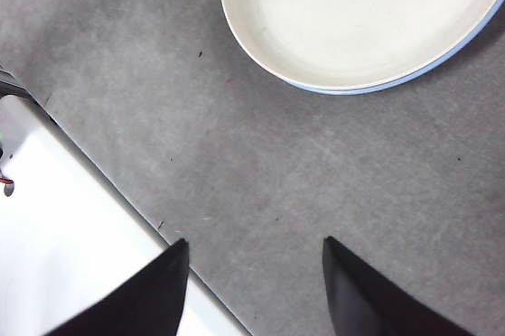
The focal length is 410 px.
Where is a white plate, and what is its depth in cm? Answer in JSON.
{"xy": [340, 15], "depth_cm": 30.0}
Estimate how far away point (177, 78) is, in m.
0.38
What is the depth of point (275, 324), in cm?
29.8
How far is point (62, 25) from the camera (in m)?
0.47
